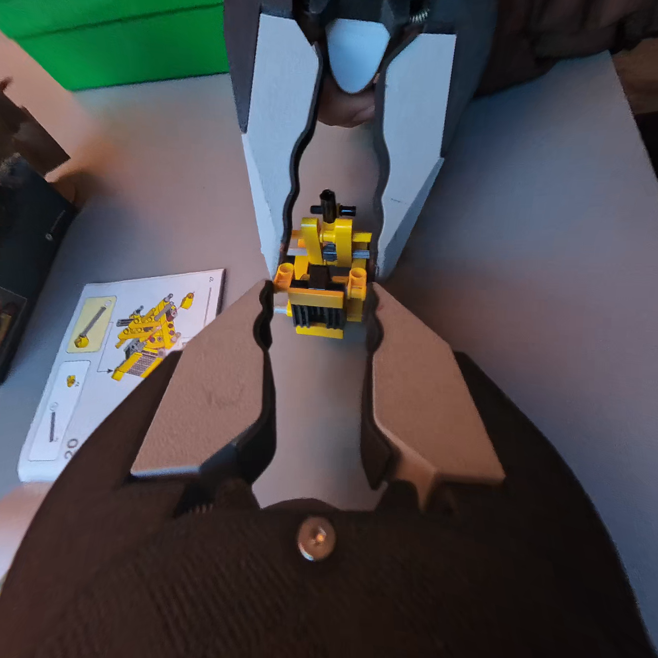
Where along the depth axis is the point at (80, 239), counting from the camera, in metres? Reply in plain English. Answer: In camera coordinates, the point at (80, 239) has a depth of 0.234 metres.
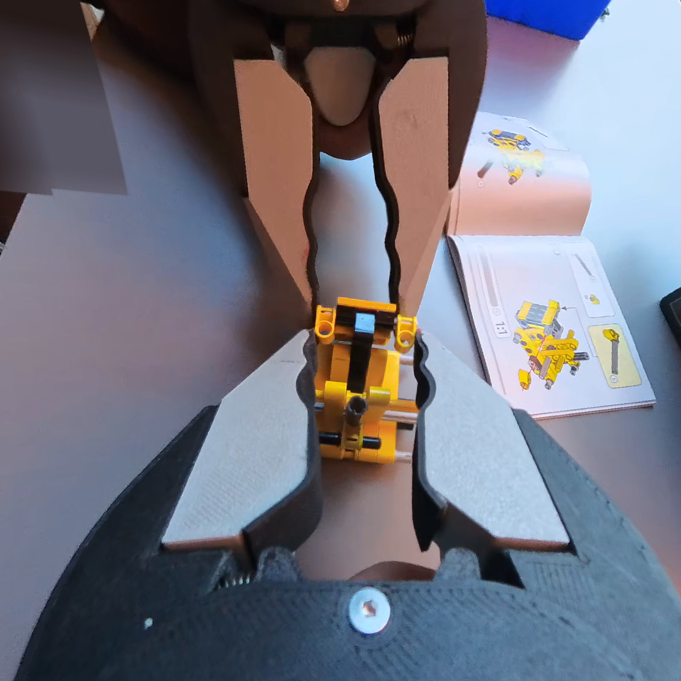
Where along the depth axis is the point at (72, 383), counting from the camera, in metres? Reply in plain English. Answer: In camera coordinates, the point at (72, 383) has a depth of 0.161 metres.
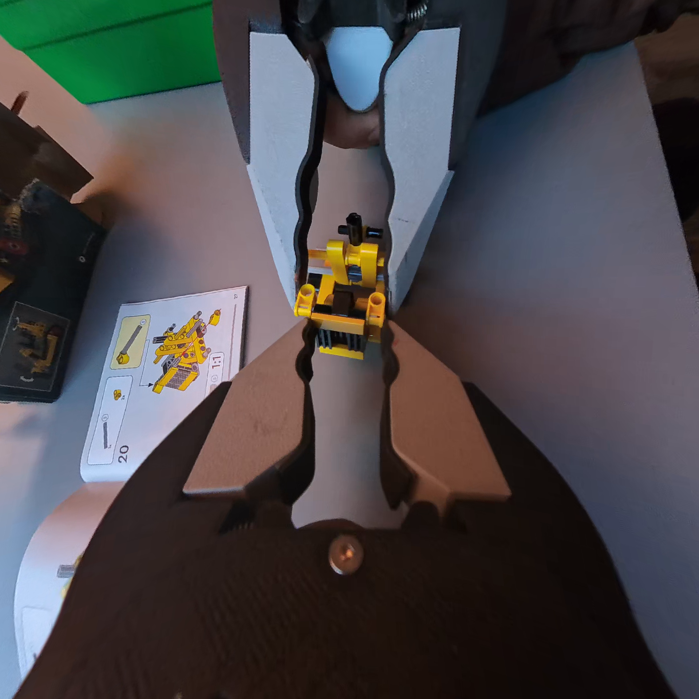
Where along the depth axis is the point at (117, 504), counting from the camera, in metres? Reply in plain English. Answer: In camera coordinates, the point at (117, 504) has a depth of 0.060 metres.
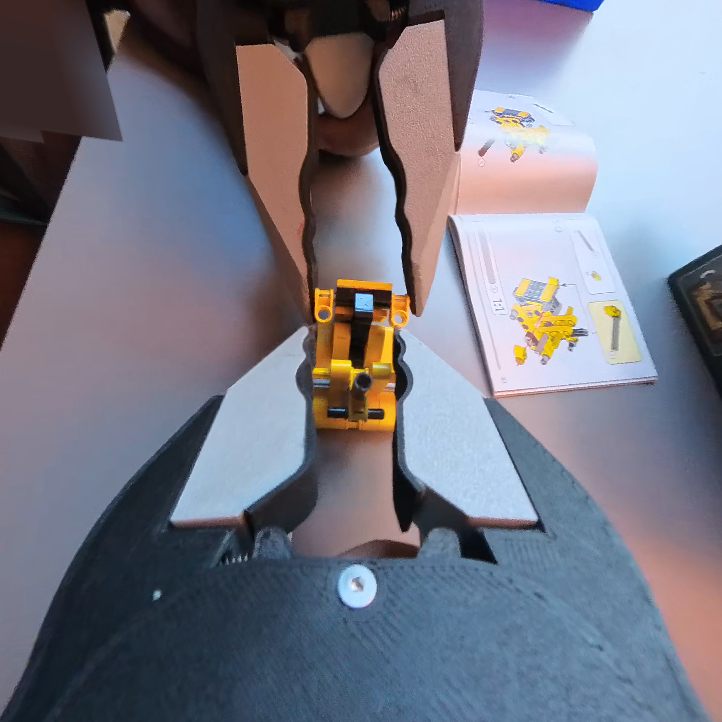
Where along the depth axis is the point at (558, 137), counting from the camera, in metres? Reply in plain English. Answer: In camera coordinates, the point at (558, 137) has a depth of 0.214 metres.
